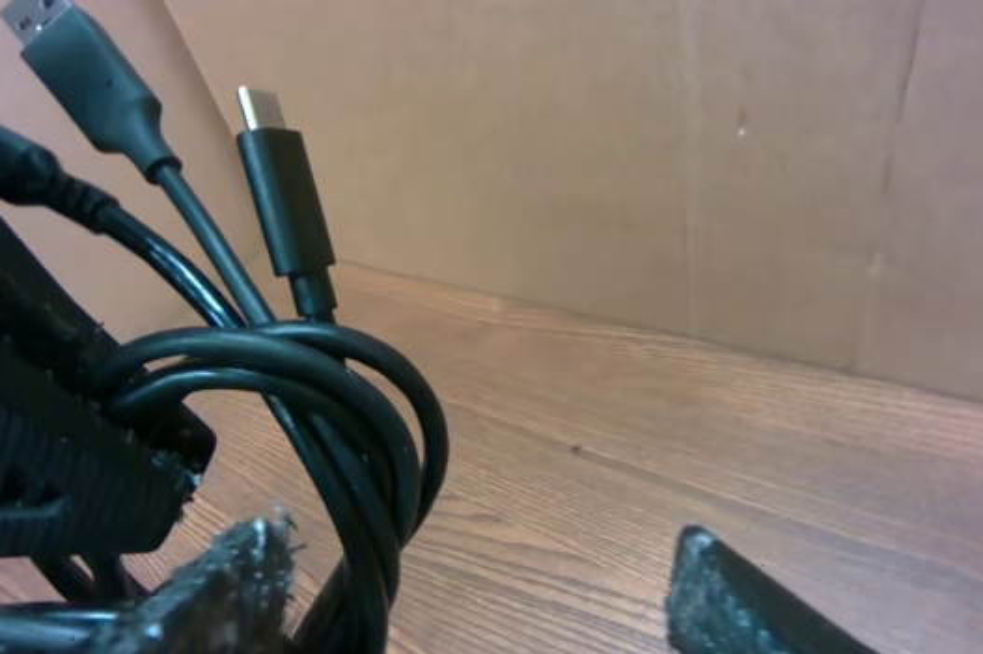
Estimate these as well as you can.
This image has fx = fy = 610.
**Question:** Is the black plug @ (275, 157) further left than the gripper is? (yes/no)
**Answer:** Yes

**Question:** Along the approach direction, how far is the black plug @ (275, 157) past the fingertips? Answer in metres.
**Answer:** 0.022 m

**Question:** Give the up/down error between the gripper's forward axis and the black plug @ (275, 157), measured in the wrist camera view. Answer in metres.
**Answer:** 0.057 m up

